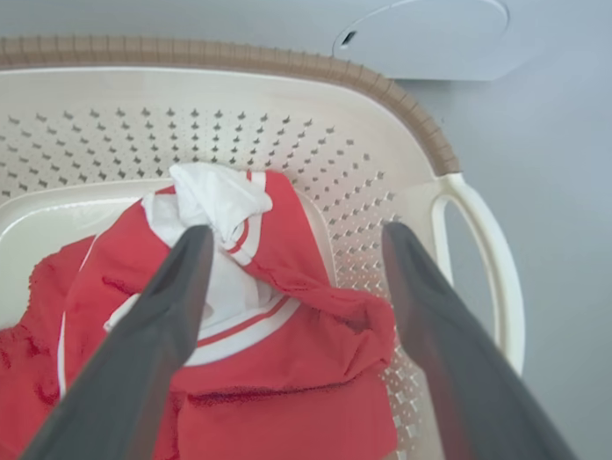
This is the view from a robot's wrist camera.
Operator: what depth is the basket at x=99, y=48 at
(Unit: inches) Roughly is fine.
Robot: 7
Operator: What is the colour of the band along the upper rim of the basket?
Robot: The band along the upper rim is brown.
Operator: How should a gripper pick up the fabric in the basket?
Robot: It should pinch a raised fold of the fabric and lift slowly so that it does not snag on the basket.
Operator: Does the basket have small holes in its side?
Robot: Yes, it does.
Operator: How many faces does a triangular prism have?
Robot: Five faces
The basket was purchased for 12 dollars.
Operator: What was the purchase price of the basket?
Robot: 12 dollars
